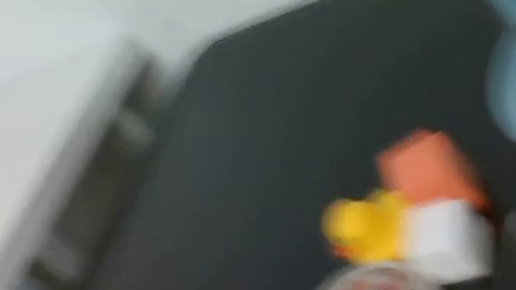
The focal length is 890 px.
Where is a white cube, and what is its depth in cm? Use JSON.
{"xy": [450, 246], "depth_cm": 47.7}
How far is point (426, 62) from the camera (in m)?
0.662
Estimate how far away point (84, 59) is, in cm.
106.5
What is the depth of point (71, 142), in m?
0.929
